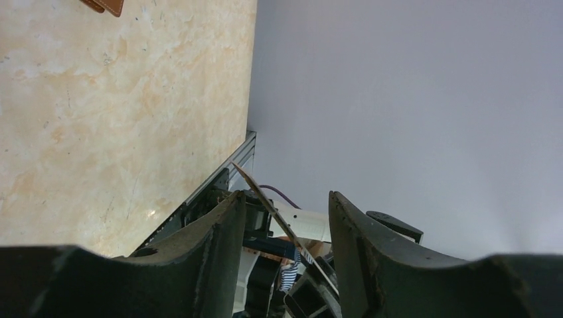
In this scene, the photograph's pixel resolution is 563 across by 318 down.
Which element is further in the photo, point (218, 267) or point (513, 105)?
point (513, 105)

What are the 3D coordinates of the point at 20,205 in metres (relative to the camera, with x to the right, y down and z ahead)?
(-0.222, 0.039, 0.238)

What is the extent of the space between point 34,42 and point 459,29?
2.468ft

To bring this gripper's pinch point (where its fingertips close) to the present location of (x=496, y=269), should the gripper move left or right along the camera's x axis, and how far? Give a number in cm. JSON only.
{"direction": "right", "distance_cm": 2.5}

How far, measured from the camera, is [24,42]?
213mm

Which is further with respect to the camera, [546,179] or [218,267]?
[546,179]

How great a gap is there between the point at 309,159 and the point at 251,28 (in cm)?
40.2

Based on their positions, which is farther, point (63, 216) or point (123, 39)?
point (123, 39)

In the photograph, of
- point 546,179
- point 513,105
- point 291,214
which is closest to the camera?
point 291,214

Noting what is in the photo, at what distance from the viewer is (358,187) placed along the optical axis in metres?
0.874

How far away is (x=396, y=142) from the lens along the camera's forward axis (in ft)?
2.589

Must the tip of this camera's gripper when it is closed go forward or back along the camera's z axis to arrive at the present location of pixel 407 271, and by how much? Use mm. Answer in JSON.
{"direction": "back", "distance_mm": 99}

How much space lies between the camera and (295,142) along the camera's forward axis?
0.859 meters

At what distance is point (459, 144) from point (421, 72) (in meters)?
0.221

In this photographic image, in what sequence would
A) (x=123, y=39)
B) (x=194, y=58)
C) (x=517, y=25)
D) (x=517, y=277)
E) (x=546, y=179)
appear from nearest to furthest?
(x=517, y=277)
(x=123, y=39)
(x=194, y=58)
(x=517, y=25)
(x=546, y=179)

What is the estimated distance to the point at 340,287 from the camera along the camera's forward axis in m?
0.111

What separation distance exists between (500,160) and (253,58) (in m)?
0.709

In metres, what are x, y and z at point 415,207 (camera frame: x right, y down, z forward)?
(0.389, 0.144, 0.857)

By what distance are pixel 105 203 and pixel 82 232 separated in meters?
0.038

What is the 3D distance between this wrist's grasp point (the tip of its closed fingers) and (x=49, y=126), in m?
0.232

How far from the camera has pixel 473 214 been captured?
826mm

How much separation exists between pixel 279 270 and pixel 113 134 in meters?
0.709

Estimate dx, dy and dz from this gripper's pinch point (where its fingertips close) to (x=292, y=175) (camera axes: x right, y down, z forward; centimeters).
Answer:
(2.0, 3.4, 76.3)

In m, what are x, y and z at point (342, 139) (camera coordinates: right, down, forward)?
(0.162, -0.056, 0.822)

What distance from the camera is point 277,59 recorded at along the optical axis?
766 mm

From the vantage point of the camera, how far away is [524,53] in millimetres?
633

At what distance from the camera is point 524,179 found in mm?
749
